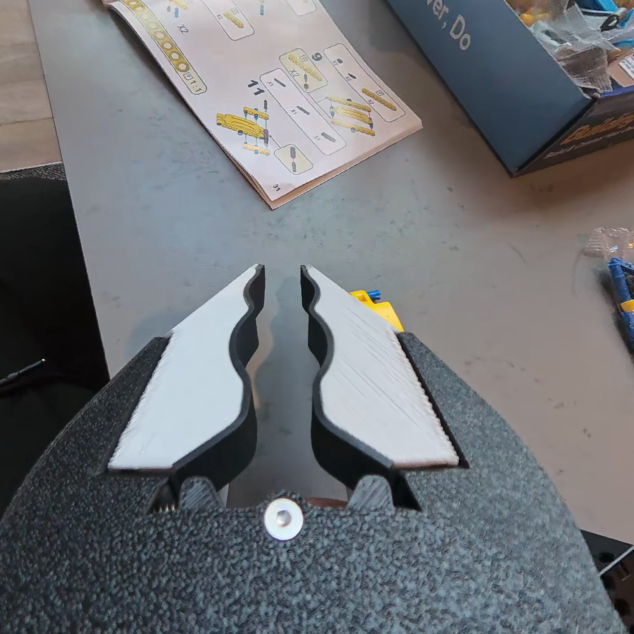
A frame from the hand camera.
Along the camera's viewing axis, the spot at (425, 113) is 233 mm out.
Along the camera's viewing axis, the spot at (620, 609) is 139 mm out.
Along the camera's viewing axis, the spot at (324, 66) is 222 mm out.
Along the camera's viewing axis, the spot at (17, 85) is 898 mm out.
